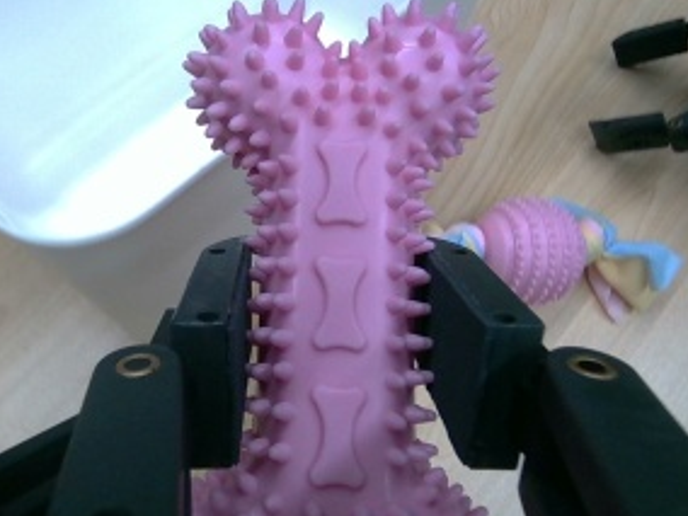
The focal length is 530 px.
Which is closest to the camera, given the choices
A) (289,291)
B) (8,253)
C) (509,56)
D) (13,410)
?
(289,291)

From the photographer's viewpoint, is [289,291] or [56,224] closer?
[289,291]

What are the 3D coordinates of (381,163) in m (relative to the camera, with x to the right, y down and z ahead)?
(0.006, -0.015, 0.085)

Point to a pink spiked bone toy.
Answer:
(340,202)

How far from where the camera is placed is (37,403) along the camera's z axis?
25.4cm

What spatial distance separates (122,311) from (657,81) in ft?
1.255

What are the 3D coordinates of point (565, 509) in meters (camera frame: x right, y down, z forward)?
(0.026, 0.029, 0.065)

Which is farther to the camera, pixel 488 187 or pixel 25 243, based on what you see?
pixel 488 187

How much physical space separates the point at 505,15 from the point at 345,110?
369 mm

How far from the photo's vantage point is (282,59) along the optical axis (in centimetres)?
8.4

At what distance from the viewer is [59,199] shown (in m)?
0.296

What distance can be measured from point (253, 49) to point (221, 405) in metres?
0.055

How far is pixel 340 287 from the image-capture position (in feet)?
0.259

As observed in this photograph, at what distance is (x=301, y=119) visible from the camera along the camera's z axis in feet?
0.275

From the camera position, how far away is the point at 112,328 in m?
0.274

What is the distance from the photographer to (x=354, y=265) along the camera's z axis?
8.0cm

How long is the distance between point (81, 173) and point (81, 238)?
0.195 m

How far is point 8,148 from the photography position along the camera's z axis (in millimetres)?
282
